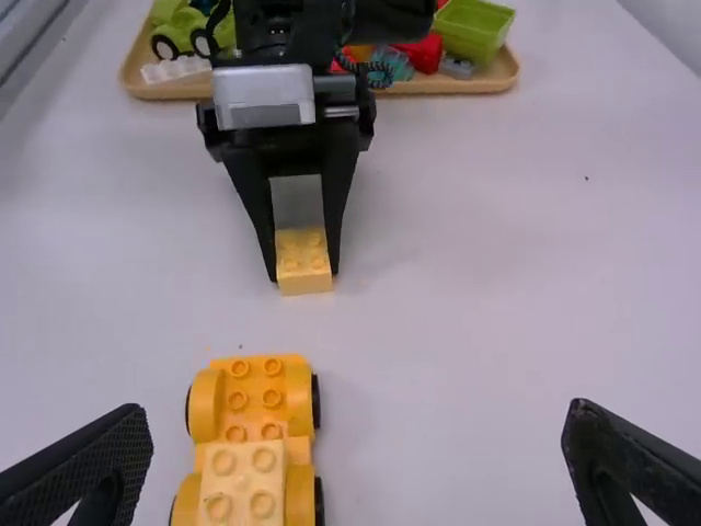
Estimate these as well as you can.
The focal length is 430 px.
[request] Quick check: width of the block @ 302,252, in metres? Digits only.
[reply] 0.029
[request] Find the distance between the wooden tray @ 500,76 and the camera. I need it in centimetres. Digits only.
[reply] 41.8
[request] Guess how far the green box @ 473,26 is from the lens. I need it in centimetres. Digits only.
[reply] 42.0
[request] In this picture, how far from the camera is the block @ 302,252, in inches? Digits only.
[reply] 10.2
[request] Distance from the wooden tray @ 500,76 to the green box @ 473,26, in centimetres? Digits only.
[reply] 5.6
